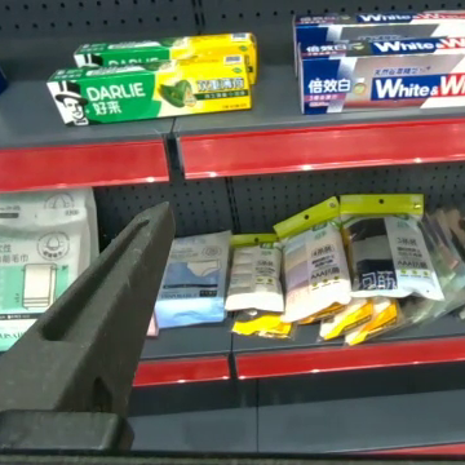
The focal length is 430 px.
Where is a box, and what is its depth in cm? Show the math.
Position in the image: (448, 71)
Opposite edges: (420, 39), (424, 108)
Size in the image = sqrt((424 - 420)**2 + (108 - 39)**2) = 69 px
True size ~ 6.2 cm
Depth = focal length * true size / size in the image = 430 * 6.2 / 69 = 38.6 cm
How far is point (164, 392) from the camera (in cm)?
104.7
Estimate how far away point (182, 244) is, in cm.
81.4
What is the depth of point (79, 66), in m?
0.452
